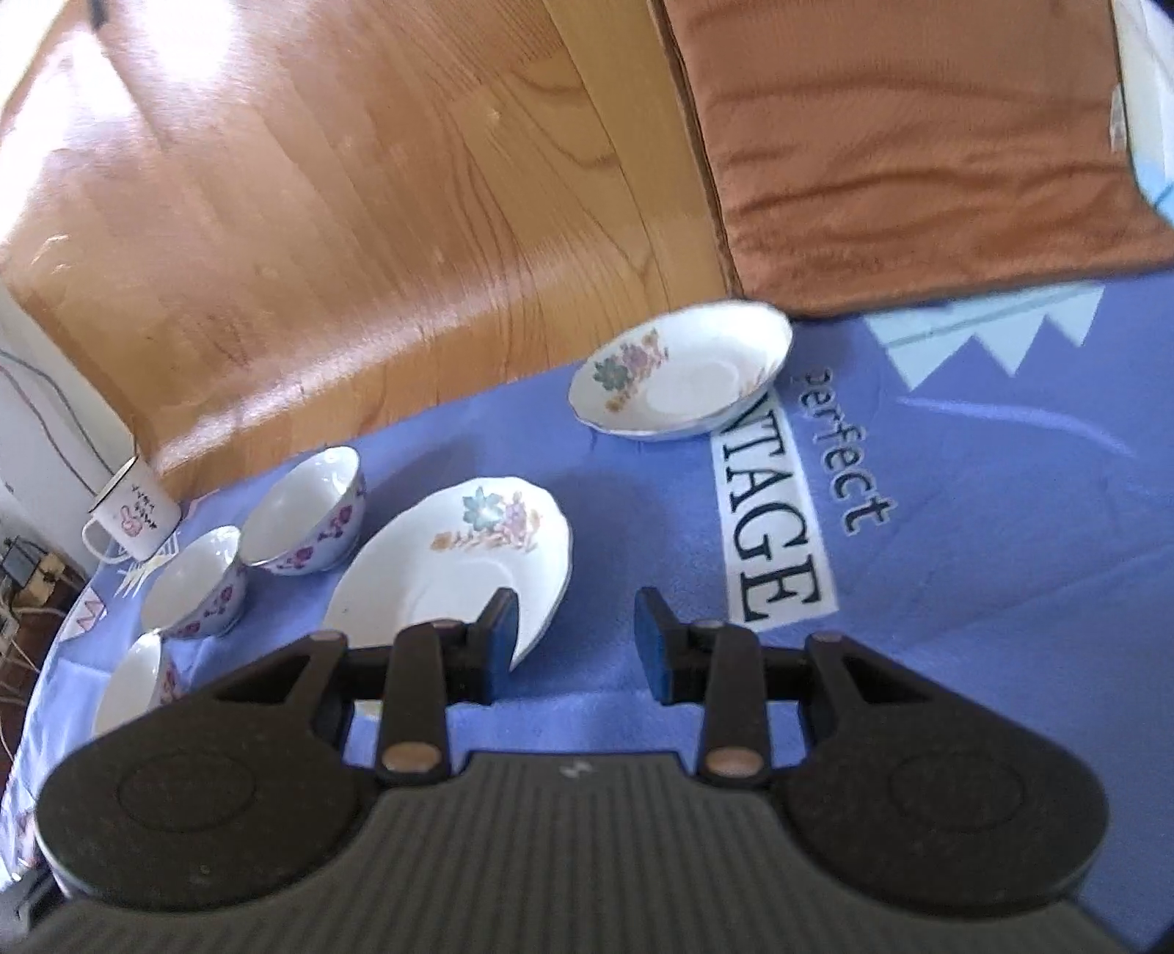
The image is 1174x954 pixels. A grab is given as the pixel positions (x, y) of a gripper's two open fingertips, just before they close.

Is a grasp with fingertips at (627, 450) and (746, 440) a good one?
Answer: No

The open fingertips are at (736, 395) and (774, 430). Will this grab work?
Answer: Yes

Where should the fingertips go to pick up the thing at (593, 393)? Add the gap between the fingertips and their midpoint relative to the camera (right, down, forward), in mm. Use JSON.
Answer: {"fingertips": [[738, 381], [778, 446]], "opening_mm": 55, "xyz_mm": [82, -26, 231]}

